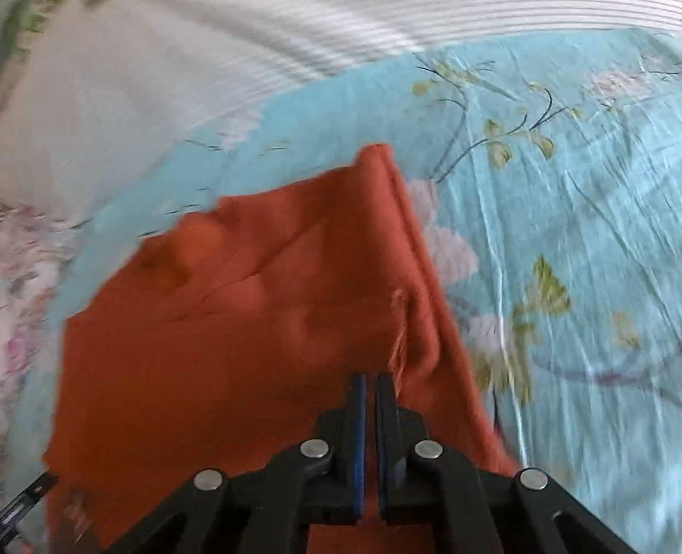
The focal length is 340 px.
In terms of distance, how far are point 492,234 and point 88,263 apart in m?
0.55

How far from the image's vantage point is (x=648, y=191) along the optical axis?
135 mm

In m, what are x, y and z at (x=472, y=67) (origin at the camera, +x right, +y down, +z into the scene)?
(0.127, -0.213, 0.277)

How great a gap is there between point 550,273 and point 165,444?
0.25 m

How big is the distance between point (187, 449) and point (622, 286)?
10.24 inches

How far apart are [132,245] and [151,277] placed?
0.11 meters

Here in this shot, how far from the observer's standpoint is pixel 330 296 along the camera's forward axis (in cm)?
19.6

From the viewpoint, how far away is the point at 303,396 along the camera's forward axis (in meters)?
0.16

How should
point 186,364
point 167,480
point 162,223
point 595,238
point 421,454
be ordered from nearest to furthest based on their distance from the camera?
point 421,454 → point 595,238 → point 167,480 → point 186,364 → point 162,223

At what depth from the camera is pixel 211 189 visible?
348 mm

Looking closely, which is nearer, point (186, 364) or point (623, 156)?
point (623, 156)

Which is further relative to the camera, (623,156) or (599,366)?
(623,156)

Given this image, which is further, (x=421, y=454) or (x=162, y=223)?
(x=162, y=223)

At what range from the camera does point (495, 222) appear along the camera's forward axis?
0.18m

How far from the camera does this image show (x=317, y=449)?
7.4 cm

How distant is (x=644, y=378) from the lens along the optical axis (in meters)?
0.10

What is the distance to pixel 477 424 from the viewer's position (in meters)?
0.12

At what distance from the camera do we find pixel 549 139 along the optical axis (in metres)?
0.18

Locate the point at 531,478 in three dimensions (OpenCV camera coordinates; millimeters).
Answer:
(42, 45, 58)

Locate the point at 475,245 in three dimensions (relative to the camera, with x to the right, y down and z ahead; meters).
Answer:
(0.075, -0.018, 0.180)

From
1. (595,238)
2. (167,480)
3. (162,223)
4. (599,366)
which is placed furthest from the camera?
(162,223)

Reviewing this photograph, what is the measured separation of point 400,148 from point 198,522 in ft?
0.84

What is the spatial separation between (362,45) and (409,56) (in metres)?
0.06
